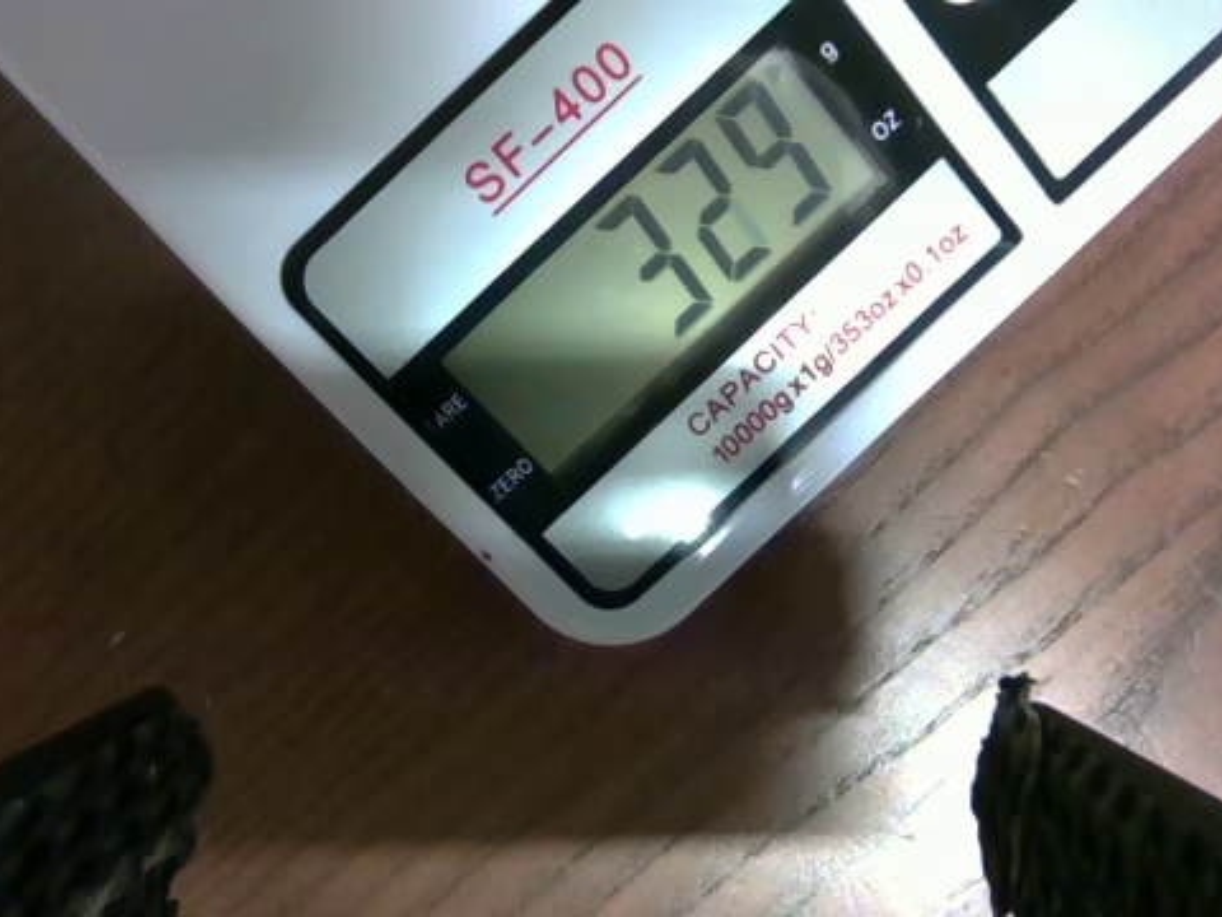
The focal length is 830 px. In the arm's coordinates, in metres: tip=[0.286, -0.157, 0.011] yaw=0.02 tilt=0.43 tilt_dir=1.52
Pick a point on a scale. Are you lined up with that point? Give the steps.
Scale: at (619, 238)
Where the gripper would land: (587, 693)
Offset right in the image ≈ 0.003 m
Offset up in the image ≈ 0.059 m
Image right, in the arm's axes = (cos(yaw), sin(yaw)) = (cos(0.02), sin(0.02)) = (1.000, 0.020)
Image up, in the arm's axes = (-sin(yaw), cos(yaw)) = (-0.020, 1.000)
Move = offset right × image right + offset up × image up = 0.003 × (1.000, 0.020) + 0.059 × (-0.020, 1.000) = (0.002, 0.059) m
New position = tip + move = (0.286, -0.157) + (0.002, 0.059) = (0.288, -0.098) m
Length of the move = √(0.002² + 0.059²) = 0.059 m
Lined up (within 0.02 m)? 0.059 ≥ 0.02, so no
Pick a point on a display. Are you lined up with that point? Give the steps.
Display: at (765, 174)
Where the gripper would land: (587, 693)
Offset right in the image ≈ 0.019 m
Offset up in the image ≈ 0.067 m
Image right, in the arm's axes = (cos(yaw), sin(yaw)) = (cos(0.02), sin(0.02)) = (1.000, 0.020)
Image up, in the arm's axes = (-sin(yaw), cos(yaw)) = (-0.020, 1.000)
Move = offset right × image right + offset up × image up = 0.019 × (1.000, 0.020) + 0.067 × (-0.020, 1.000) = (0.018, 0.067) m
New position = tip + move = (0.286, -0.157) + (0.018, 0.067) = (0.304, -0.090) m
Length of the move = √(0.018² + 0.067²) = 0.069 m
Lined up (within 0.02 m)? 0.069 ≥ 0.02, so no
